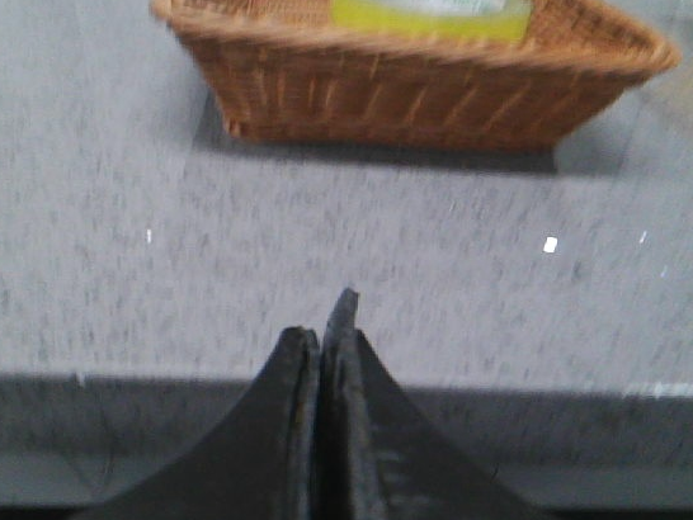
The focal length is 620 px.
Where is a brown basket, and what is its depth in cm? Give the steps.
Pixel: (290, 75)
Endpoints: (192, 53), (678, 53)
Span in the image = 678 - 192 = 486 px
True span ≈ 21.6 cm
Distance from the camera = focal length · true span / span in the image = 620 · 21.6 / 486 = 27.6 cm
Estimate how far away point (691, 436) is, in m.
0.197
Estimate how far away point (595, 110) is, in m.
0.300
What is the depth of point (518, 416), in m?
0.190
